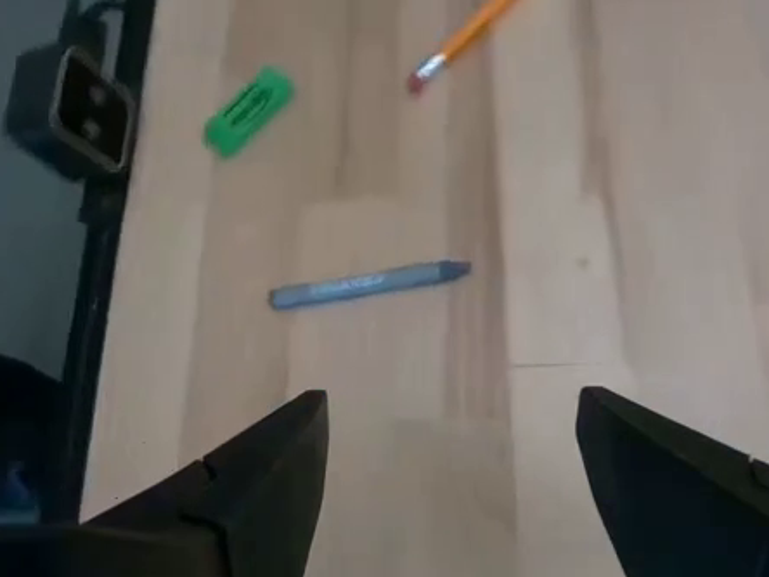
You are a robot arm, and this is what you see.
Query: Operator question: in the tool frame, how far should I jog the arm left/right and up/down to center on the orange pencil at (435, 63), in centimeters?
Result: You'd move 0.7 cm right and 7.4 cm up.
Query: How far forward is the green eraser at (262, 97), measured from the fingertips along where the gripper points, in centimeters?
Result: Around 19.9 cm to go.
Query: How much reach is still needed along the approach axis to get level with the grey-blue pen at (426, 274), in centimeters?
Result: 13.2 cm or so.
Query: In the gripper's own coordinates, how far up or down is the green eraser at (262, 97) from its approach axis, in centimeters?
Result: It's 5.9 cm up in the gripper's frame.
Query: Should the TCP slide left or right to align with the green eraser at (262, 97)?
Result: Looks like left.
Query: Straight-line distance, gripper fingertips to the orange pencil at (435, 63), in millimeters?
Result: Approximately 206 mm.
